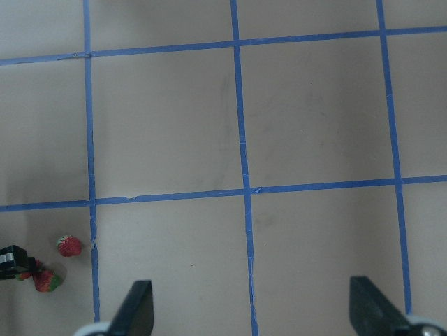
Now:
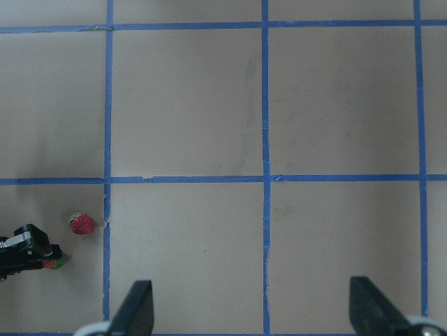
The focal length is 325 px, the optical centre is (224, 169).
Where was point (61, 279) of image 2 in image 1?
[52, 302]
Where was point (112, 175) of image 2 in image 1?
[97, 197]
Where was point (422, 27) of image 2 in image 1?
[387, 37]
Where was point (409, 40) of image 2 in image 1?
[376, 50]
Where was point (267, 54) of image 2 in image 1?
[240, 72]
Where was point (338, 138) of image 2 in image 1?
[313, 148]
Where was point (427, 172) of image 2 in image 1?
[402, 176]
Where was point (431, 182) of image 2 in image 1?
[406, 185]
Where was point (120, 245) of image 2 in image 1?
[108, 265]
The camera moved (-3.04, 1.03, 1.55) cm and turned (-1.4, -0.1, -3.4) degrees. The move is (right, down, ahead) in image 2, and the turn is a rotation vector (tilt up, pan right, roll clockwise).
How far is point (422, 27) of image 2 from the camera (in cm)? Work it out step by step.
Match in image 1: (387, 37)
Lens distortion: small
Without the rotation = (387, 37) rotated by (1.4, 0.1, 3.4) degrees = (397, 38)
Parallax in x = 397 - 422 = -25 px
Pixels from centre = 397 - 224 = 173 px
Depth = (focal length · move right - pixels from centre · move ahead) / parallax = (325 · (-3.04) - 173 · 1.55) / (-25) = (-988 - 268.15) / (-25) = -1256.15 / (-25) = 50.2 cm
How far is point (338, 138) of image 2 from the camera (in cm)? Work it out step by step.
Match in image 1: (313, 148)
Lens distortion: small
Without the rotation = (313, 148) rotated by (1.4, 0.1, 3.4) degrees = (315, 145)
Parallax in x = 315 - 338 = -23 px
Pixels from centre = 315 - 224 = 91 px
Depth = (focal length · move right - pixels from centre · move ahead) / parallax = (325 · (-3.04) - 91 · 1.55) / (-23) = (-988 - 141.05) / (-23) = -1129.05 / (-23) = 49.1 cm
